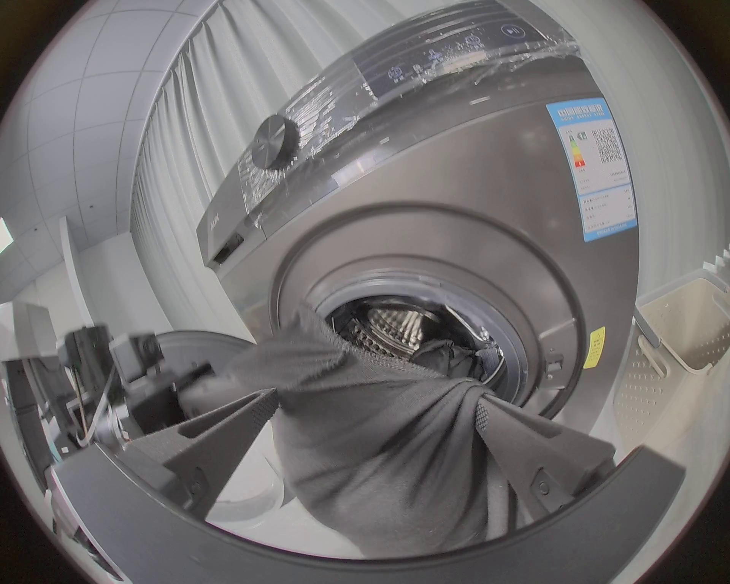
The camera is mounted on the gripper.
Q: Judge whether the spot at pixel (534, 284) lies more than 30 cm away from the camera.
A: no
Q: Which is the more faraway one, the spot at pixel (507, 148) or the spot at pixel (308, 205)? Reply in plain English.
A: Between the spot at pixel (507, 148) and the spot at pixel (308, 205), the more distant from the lens is the spot at pixel (308, 205).
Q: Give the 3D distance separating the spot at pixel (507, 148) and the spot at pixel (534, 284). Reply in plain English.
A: The Euclidean distance from the spot at pixel (507, 148) to the spot at pixel (534, 284) measures 11.9 cm.
